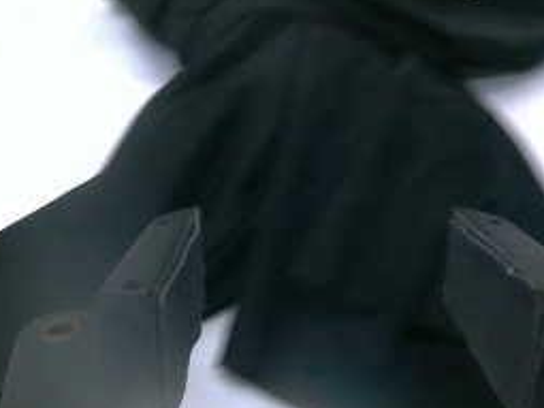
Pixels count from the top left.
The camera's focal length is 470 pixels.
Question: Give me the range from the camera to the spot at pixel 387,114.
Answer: The camera is 16.3 cm from the spot at pixel 387,114.

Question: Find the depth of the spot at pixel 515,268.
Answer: About 7.1 cm.

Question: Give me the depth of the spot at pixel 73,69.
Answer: Maybe 23.7 cm.

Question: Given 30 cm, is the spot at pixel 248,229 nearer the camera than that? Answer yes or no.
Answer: Yes

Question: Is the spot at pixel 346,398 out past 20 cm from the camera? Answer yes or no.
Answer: No

